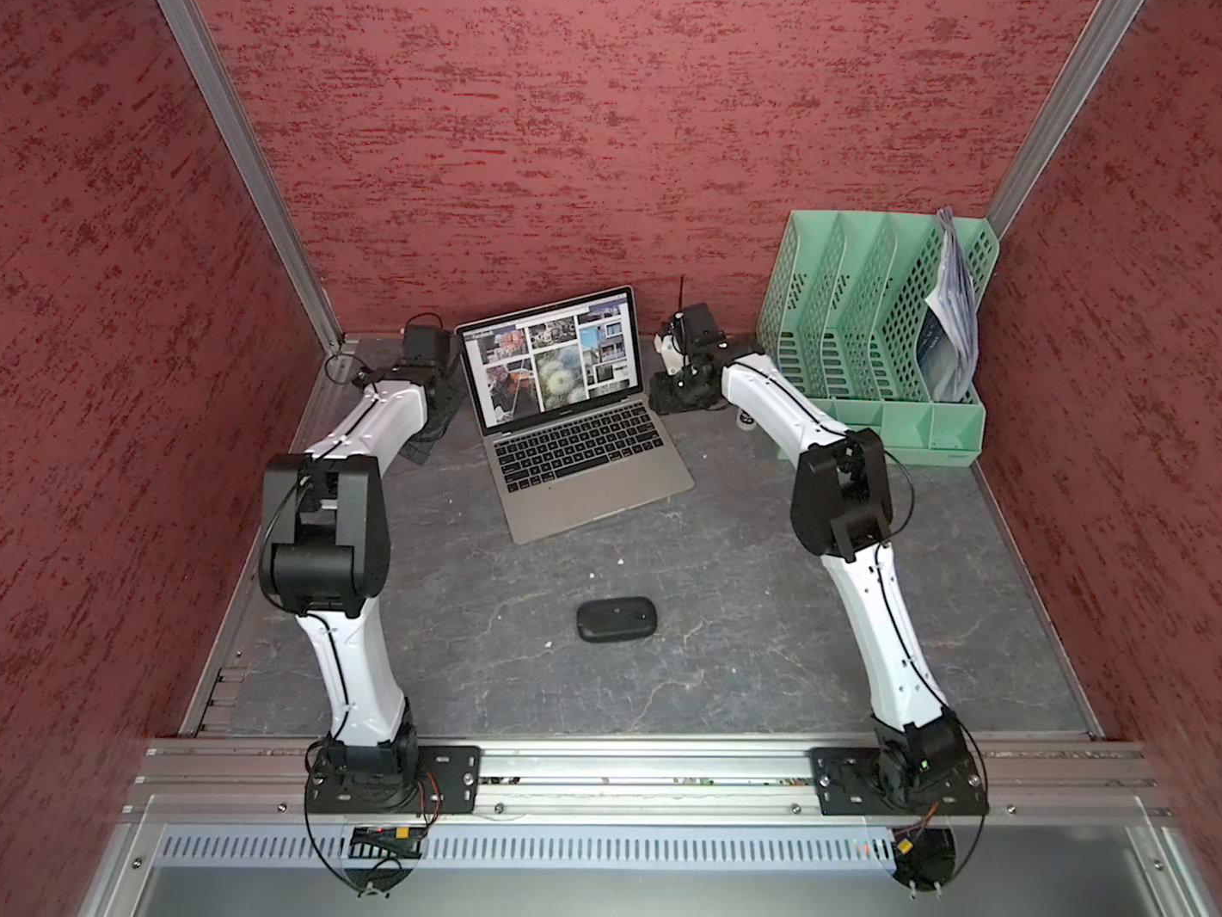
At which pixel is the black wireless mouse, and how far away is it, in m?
(608, 618), 0.868 m
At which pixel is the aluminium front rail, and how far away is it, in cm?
(559, 784), 77.1 cm
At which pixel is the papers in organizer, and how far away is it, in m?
(948, 340), 0.962 m
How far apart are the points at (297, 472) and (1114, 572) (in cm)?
99.2
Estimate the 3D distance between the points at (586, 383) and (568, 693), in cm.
49.7
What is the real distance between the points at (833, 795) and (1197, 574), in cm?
48.6
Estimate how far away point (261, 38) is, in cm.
84.1
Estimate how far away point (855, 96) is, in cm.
89.8
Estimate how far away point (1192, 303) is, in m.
0.714
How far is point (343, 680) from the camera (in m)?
0.591
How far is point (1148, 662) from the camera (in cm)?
76.7
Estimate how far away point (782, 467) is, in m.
1.047
